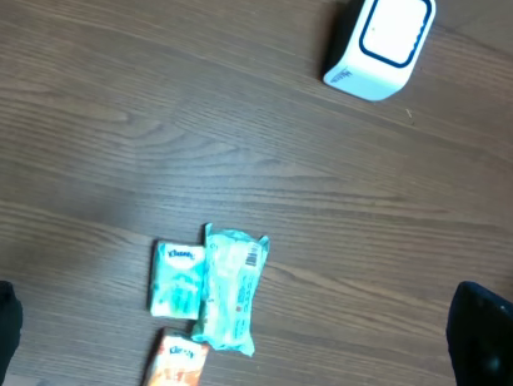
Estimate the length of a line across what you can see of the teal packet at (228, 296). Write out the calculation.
Actual span ≈ 12.4 cm
Opposite edges: (221, 349), (238, 231)
Apparent span = √((238 − 221)² + (349 − 231)²) = 119 px
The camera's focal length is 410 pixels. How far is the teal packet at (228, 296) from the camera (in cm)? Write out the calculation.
Distance = focal length × actual span / apparent span = 410 × 12.4 / 119 = 42.7 cm
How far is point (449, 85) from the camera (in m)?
0.57
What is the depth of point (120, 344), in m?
0.42
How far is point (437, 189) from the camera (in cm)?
54.6
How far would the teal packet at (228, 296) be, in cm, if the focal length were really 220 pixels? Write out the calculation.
Distance = focal length × actual span / apparent span = 220 × 12.4 / 119 = 22.9 cm
